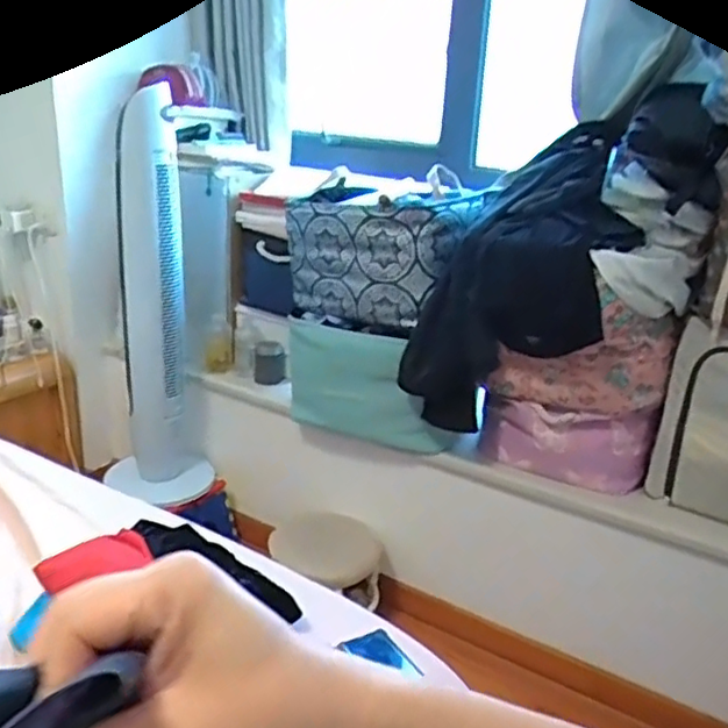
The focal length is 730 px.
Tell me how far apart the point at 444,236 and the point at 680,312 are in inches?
19.18

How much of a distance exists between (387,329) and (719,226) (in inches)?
26.67

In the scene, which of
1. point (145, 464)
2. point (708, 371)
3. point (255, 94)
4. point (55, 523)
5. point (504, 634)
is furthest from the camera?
point (255, 94)

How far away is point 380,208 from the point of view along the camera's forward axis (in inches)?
59.54

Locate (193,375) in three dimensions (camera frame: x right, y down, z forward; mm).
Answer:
(-446, 29, 1919)

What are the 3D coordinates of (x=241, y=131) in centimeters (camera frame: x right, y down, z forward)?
(-36.1, -68.2, 215.6)

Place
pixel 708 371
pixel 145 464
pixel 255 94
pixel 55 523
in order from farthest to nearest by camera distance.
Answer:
pixel 255 94 → pixel 145 464 → pixel 708 371 → pixel 55 523

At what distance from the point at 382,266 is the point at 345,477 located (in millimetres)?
559

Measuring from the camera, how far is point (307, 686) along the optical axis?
28.1 centimetres

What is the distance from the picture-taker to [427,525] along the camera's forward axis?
170.7cm

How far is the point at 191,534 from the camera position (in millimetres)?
1223

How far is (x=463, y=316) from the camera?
4.886 feet

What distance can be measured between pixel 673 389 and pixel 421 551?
2.221 feet

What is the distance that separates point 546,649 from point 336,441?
66.5 centimetres

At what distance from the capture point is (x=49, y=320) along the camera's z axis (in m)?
2.02

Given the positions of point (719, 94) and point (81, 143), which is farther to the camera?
point (81, 143)

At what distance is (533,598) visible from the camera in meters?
1.61

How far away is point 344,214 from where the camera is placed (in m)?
1.57

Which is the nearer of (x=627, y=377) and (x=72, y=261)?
(x=627, y=377)

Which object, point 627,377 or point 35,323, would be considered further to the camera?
point 35,323

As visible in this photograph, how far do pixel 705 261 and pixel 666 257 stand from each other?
0.234 ft

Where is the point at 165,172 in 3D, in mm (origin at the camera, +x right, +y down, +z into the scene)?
(-439, -423, 1623)

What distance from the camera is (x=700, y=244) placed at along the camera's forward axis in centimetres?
143.6
